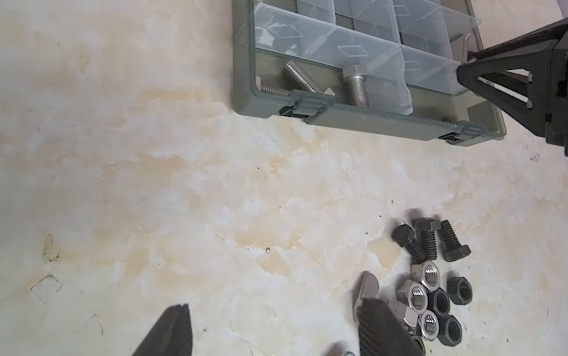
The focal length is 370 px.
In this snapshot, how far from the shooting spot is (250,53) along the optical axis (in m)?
0.261

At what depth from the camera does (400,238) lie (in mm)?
346

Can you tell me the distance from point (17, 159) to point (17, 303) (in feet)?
0.251

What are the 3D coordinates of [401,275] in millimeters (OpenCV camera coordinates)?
(104, 77, 352)

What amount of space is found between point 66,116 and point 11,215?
6.4cm

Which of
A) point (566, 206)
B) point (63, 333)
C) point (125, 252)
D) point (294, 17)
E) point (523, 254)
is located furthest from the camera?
point (566, 206)

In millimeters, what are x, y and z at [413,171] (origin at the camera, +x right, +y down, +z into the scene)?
(132, -9, 388)

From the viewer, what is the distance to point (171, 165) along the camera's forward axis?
26.7cm

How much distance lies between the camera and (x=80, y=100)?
24.4 centimetres

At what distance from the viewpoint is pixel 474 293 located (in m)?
0.393

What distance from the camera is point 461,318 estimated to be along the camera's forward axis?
0.376 meters

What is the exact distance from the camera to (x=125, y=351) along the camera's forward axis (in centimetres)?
23.6

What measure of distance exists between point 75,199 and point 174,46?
12.9 centimetres

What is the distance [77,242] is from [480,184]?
408mm

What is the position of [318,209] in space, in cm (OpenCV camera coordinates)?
(2.9, 2.2, 32.2)

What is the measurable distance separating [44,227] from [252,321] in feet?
0.482

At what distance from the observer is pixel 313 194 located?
323 mm

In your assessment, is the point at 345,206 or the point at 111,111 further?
the point at 345,206

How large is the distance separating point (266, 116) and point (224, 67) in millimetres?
53

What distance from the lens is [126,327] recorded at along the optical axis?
238mm

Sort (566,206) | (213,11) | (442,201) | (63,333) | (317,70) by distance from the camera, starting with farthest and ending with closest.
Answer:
(566,206), (442,201), (317,70), (213,11), (63,333)

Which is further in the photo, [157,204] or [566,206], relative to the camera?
[566,206]

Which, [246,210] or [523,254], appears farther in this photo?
[523,254]
